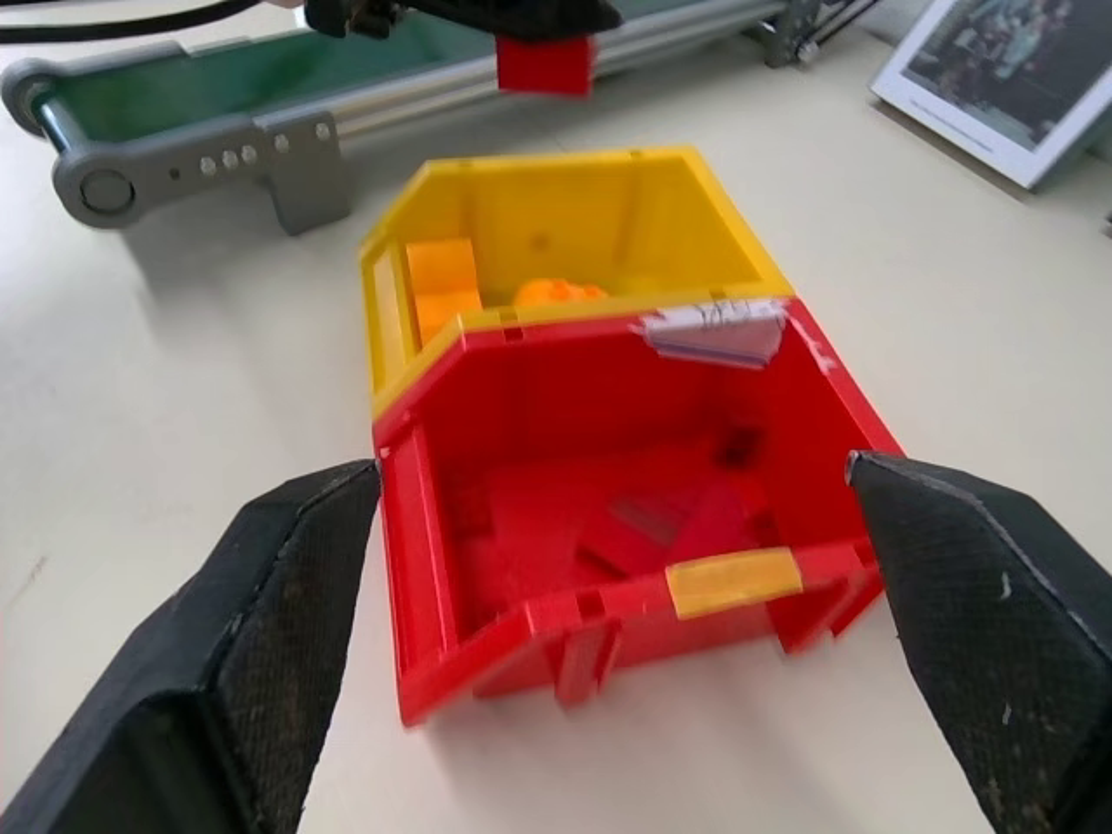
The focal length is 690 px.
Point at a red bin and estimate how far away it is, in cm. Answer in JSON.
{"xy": [522, 645], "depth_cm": 18.3}
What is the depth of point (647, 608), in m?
0.186
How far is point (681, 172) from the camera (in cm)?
35.2
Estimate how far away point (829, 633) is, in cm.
26.4
